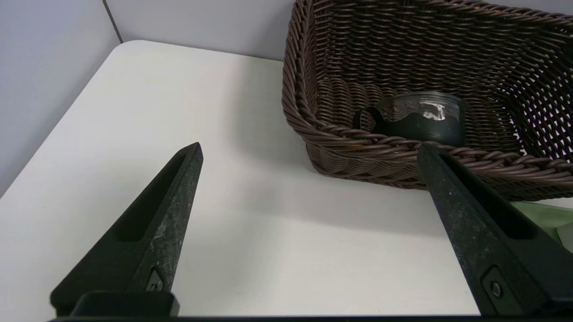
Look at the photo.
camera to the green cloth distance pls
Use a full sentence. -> As far as I can tell, the green cloth is 10.5 inches from the camera.
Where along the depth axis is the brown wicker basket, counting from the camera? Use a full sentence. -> The image puts the brown wicker basket at a depth of 12.5 inches.
